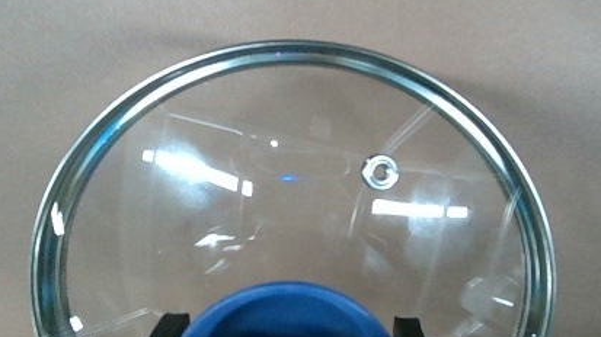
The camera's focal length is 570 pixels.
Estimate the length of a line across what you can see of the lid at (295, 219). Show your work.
True size ≈ 17.2 cm
Edges: (42, 207), (549, 232)
Apparent size = √((549 − 42)² + (232 − 207)²) = 508 px
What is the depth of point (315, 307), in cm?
14.8
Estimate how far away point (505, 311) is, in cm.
26.1
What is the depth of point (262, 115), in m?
0.265
